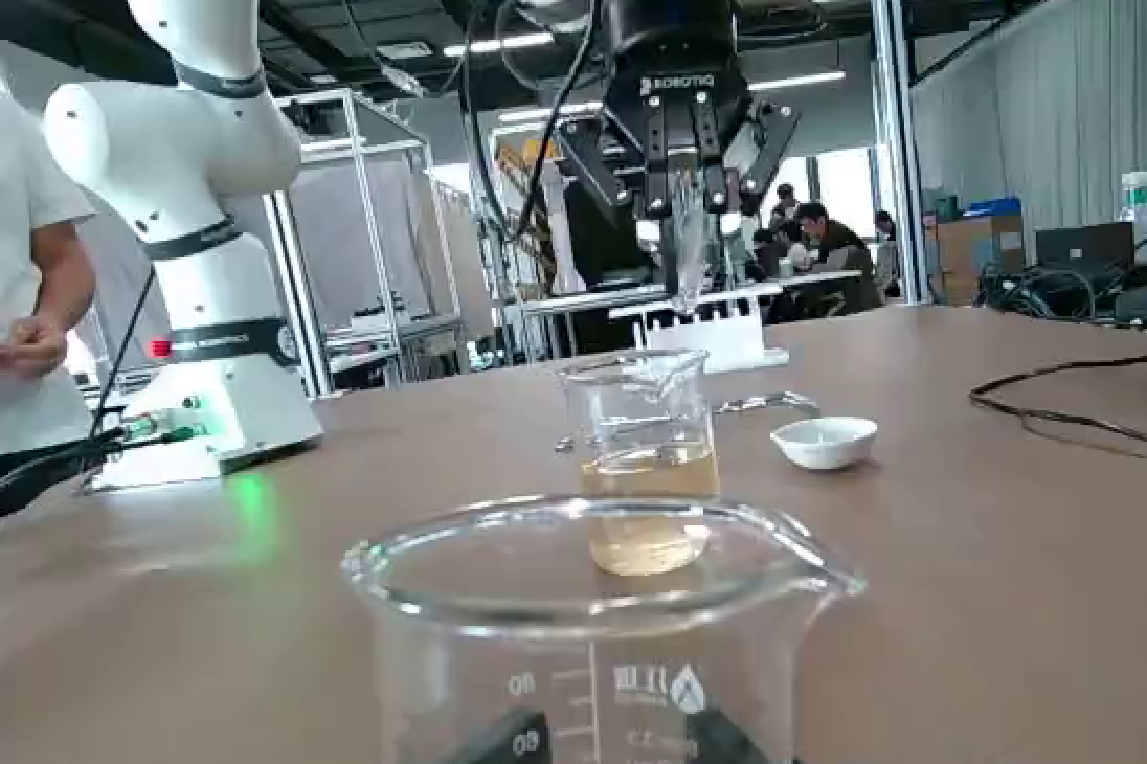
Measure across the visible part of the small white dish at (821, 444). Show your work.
Actual size: about 6.0 cm
Edges: (775, 443), (871, 443)
Size in pixels = 871 - 775 = 96 px
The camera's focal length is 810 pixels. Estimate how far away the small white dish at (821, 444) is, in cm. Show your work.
Distance from the camera = focal length * actual size / size in pixels = 810 * 6.0 / 96 = 50.6 cm
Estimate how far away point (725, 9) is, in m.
0.428
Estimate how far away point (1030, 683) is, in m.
0.254
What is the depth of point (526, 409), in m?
0.979
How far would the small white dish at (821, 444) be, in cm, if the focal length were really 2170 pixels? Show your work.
Distance from the camera = focal length * actual size / size in pixels = 2170 * 6.0 / 96 = 135.6 cm
